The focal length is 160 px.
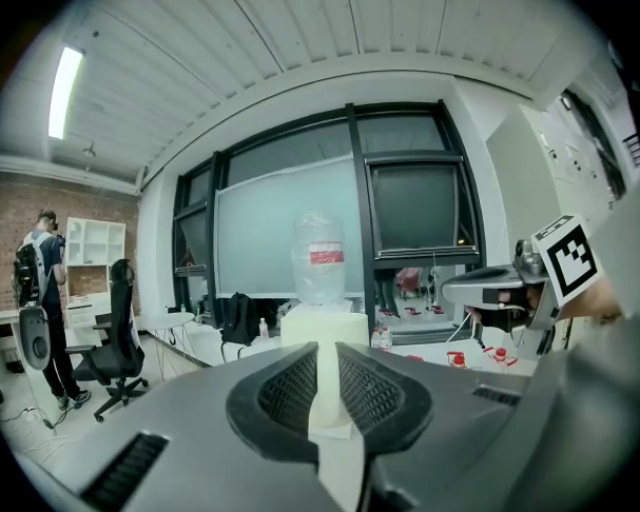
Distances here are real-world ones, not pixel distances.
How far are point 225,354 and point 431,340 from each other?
1.769 meters

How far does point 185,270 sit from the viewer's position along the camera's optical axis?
1.785 m

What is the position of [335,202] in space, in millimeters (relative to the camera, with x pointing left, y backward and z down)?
(-134, -1327, -459)

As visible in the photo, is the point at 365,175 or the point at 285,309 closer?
the point at 365,175

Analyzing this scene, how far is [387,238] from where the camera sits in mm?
1237

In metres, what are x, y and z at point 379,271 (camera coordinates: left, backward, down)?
(-0.499, -1.291, 0.128)

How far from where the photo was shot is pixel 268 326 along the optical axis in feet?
5.200

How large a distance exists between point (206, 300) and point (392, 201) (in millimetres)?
2392

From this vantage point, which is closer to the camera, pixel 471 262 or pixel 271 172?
pixel 471 262

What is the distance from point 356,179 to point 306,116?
3.238 feet

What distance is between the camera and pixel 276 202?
4.881 ft

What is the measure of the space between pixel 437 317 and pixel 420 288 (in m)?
0.355

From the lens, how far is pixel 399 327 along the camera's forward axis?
128.0 centimetres

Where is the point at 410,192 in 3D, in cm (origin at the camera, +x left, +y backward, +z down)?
(-75.9, -118.4, -54.4)

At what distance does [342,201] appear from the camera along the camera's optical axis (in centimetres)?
131.3

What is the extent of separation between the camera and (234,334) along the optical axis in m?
1.295

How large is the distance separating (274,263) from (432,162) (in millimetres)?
1681

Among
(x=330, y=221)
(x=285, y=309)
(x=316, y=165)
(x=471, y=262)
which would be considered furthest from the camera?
(x=285, y=309)

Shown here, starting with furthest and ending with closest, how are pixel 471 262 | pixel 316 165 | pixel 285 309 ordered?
pixel 285 309
pixel 316 165
pixel 471 262

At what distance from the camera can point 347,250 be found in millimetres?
1295

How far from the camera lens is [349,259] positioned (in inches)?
50.75

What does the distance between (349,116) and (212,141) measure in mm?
1638

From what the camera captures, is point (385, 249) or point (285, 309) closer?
point (385, 249)
